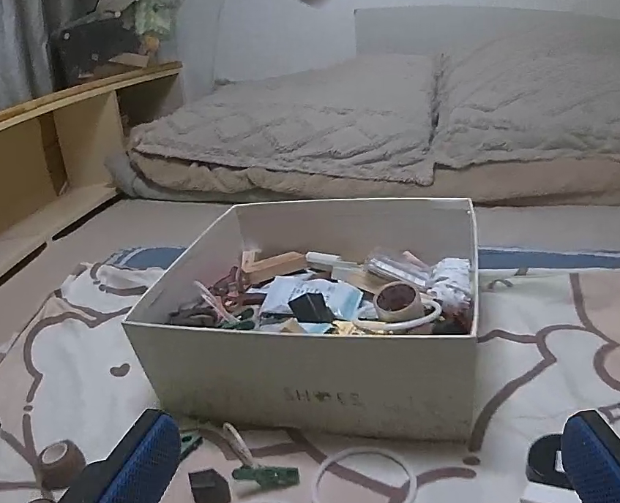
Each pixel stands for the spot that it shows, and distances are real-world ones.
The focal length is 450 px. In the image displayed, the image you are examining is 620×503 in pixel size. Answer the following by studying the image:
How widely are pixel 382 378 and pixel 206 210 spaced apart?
2.342ft

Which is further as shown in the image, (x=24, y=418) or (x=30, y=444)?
(x=24, y=418)

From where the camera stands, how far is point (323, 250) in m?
0.581

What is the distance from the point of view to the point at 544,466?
0.896 feet

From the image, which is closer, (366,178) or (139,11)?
(366,178)

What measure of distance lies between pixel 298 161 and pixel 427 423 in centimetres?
68.7

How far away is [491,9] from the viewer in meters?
1.006

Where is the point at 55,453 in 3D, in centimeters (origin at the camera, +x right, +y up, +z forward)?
(-23.9, -17.6, 33.6)

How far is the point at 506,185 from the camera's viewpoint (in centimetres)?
81.1

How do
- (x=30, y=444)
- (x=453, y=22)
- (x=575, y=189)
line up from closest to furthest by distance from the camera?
(x=30, y=444) < (x=575, y=189) < (x=453, y=22)

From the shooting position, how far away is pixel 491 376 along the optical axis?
390 mm

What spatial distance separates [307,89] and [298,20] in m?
0.298

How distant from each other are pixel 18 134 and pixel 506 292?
119.5 centimetres

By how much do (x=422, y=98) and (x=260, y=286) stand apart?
645 millimetres

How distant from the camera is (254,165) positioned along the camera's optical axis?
3.111ft

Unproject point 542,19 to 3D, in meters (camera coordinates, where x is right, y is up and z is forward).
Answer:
(0.591, 0.637, 0.972)

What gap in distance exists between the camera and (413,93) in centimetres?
94.9

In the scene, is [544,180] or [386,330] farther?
[544,180]

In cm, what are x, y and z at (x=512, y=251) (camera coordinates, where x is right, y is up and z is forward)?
(29.9, 0.2, 62.2)

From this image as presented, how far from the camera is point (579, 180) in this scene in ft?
2.522

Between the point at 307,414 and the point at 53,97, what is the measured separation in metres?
0.879

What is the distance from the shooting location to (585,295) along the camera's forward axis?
457 millimetres

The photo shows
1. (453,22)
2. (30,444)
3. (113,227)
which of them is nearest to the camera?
(30,444)
